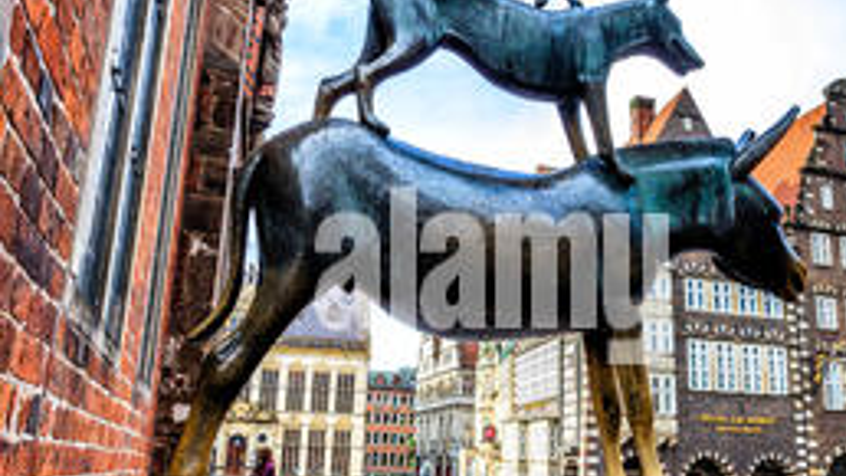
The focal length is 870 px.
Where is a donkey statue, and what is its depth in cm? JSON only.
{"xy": [496, 303], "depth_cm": 191.8}
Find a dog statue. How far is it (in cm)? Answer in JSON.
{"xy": [503, 44], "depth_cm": 224.9}
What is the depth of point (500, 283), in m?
1.895
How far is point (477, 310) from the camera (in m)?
1.920
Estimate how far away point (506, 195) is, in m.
1.935
